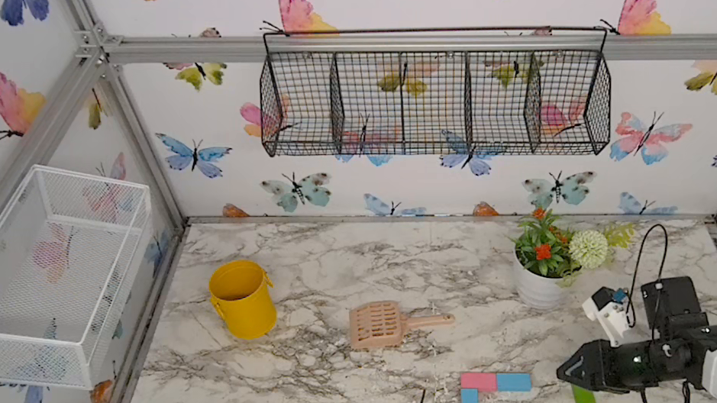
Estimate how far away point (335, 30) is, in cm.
95.0
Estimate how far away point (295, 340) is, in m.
1.05
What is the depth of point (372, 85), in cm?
98.3
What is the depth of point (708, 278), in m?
1.14
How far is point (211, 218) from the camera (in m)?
1.26
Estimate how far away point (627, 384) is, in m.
0.78
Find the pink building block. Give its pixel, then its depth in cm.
(469, 381), 98.2 cm
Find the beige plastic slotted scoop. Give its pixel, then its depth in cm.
(382, 324), 104.6 cm
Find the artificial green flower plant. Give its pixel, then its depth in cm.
(543, 246), 97.4 cm
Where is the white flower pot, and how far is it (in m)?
(535, 290), 1.042 m
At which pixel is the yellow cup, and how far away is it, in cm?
(241, 291), 98.5 cm
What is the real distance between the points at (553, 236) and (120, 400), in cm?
81.4
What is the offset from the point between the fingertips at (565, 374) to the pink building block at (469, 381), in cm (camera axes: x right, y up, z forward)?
-13.6, -3.1, 10.8
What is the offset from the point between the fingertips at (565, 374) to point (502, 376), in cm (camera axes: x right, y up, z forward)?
-8.0, -2.5, 12.1
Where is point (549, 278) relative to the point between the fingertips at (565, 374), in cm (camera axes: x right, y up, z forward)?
-0.2, 14.5, 10.4
